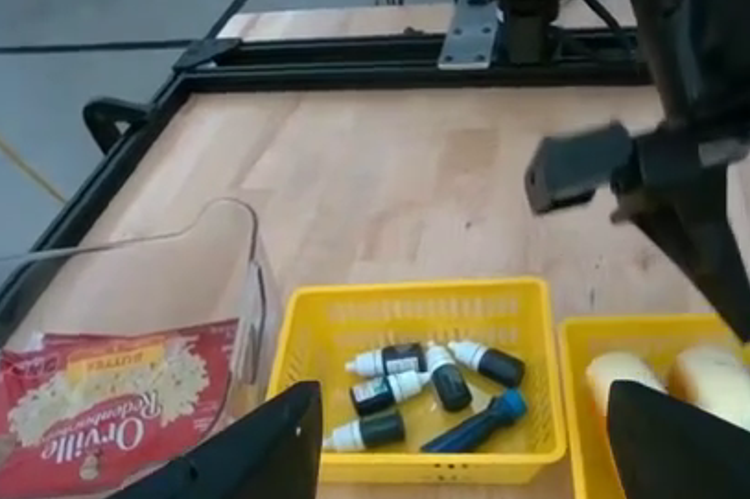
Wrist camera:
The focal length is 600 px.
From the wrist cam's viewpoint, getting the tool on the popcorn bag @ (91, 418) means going down.
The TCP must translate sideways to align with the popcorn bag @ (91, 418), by 19.1 cm left.
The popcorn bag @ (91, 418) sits 33.8 cm from the camera.
